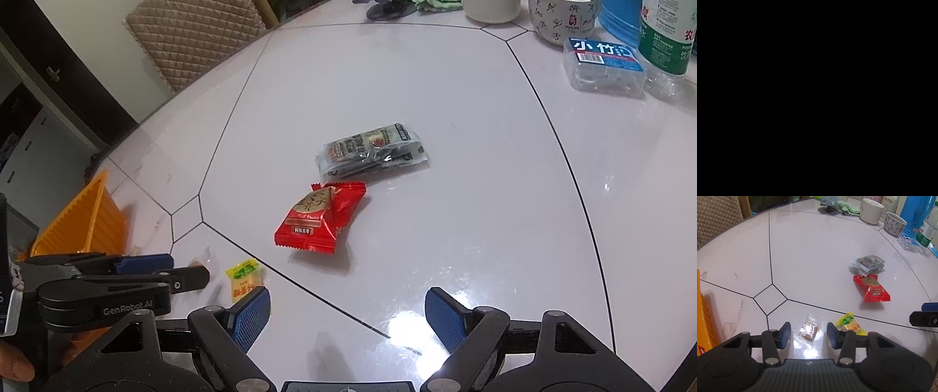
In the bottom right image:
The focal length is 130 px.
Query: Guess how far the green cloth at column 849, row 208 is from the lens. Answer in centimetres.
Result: About 40.1 centimetres from the camera.
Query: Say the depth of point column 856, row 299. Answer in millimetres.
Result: The depth is 222 millimetres.
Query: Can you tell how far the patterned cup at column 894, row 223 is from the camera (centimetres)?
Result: Its depth is about 33.4 centimetres.
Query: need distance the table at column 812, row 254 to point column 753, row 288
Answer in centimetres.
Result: Roughly 14.6 centimetres.
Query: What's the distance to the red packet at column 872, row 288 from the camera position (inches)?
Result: It's roughly 7.7 inches from the lens.
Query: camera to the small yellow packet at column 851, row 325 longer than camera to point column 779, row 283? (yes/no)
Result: no
